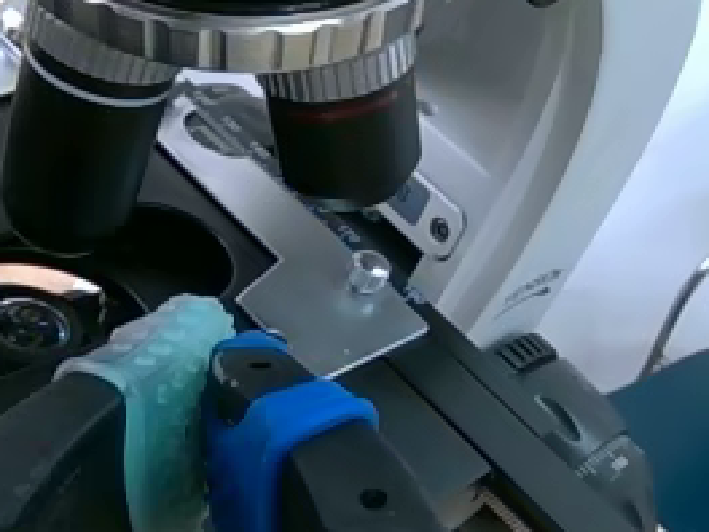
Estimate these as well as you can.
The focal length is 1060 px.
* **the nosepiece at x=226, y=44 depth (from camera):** 12.9 centimeters
